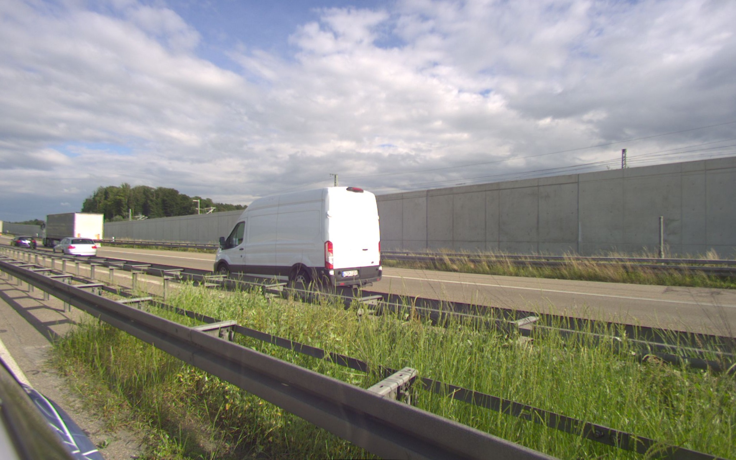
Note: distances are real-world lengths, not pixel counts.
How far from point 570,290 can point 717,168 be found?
12.8m

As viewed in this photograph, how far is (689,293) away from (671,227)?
9.73 m

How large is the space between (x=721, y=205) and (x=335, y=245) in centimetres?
1957

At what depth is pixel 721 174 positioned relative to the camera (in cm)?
1776

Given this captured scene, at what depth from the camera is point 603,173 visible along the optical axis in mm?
20917

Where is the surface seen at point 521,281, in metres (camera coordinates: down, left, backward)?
(1.98, -6.17, -14.78)

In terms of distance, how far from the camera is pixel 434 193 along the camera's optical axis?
7283 millimetres

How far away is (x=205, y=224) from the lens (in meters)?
49.5

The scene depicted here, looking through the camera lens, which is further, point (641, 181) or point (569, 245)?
point (569, 245)

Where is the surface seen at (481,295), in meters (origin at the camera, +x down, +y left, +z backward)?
(1.76, -3.22, -10.34)

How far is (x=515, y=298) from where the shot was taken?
9759 mm

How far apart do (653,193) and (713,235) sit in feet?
10.1

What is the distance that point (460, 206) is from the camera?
800 centimetres

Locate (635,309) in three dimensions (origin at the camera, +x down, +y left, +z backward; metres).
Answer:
(1.74, -6.03, -8.44)

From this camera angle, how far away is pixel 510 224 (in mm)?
24133

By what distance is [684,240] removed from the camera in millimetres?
18594

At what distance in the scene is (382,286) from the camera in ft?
25.2

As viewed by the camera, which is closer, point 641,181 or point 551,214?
point 641,181

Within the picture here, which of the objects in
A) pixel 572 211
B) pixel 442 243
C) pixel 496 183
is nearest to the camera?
pixel 442 243

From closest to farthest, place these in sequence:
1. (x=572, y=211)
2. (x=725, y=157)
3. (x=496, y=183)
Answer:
(x=725, y=157) < (x=572, y=211) < (x=496, y=183)

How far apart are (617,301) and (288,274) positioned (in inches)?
323

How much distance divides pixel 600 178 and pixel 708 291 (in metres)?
10.4

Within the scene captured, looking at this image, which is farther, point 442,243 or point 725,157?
point 725,157
